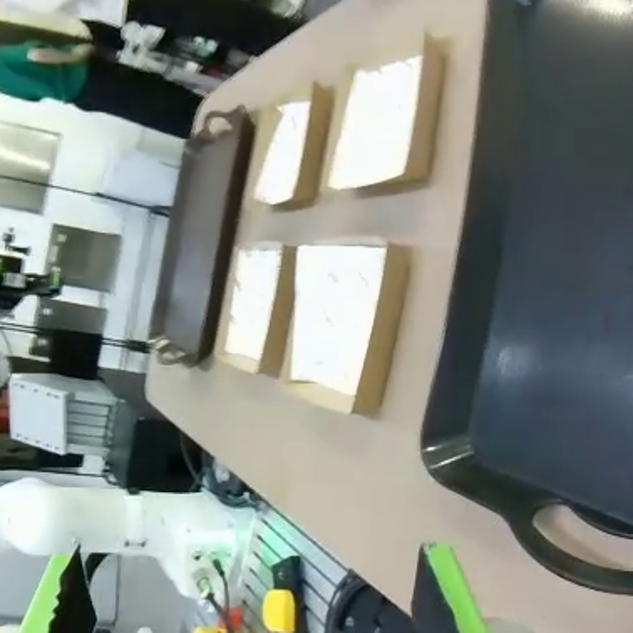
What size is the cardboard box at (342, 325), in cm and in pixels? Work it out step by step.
Actual size ≈ 15.1 cm
Opposite edges: (330, 409), (356, 238)
Size in the image = √((356 - 330)² + (409 - 238)²) = 173 px
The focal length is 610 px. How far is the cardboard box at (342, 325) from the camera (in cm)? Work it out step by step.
Depth = focal length × actual size / size in the image = 610 × 15.1 / 173 = 53.2 cm
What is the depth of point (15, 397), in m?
2.043
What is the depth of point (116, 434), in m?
1.950
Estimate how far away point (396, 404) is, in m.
0.469
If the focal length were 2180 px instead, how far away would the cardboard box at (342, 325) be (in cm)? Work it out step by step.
Depth = focal length × actual size / size in the image = 2180 × 15.1 / 173 = 190.3 cm
